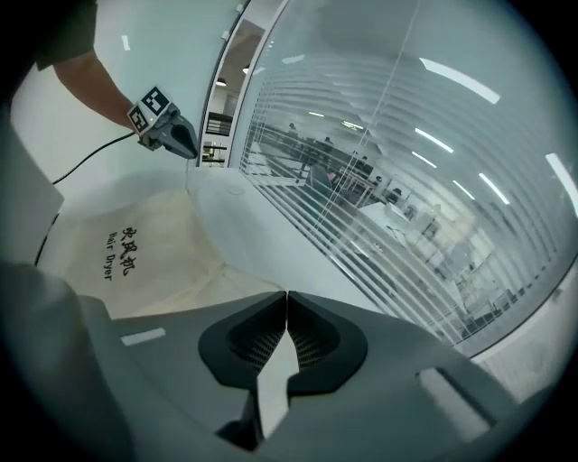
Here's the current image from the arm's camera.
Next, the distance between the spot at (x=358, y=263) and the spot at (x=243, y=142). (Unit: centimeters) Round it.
63 cm.
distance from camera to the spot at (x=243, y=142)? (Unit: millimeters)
526 mm.
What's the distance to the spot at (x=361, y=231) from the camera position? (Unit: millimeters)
279 mm.
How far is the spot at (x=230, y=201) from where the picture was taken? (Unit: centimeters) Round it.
36 cm.
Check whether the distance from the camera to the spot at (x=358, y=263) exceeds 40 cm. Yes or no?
No.
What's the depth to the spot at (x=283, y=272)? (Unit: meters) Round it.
0.26 m.
